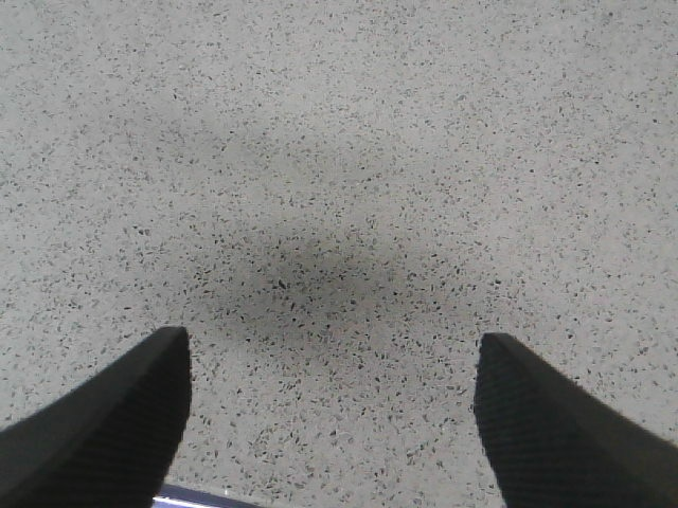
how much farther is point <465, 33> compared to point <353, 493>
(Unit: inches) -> about 4.0 inches
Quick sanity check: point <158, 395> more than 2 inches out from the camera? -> yes
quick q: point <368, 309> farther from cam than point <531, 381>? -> yes
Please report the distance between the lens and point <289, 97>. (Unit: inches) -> about 13.0 inches
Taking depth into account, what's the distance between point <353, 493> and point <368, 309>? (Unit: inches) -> about 3.5 inches
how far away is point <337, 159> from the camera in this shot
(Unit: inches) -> about 12.4 inches
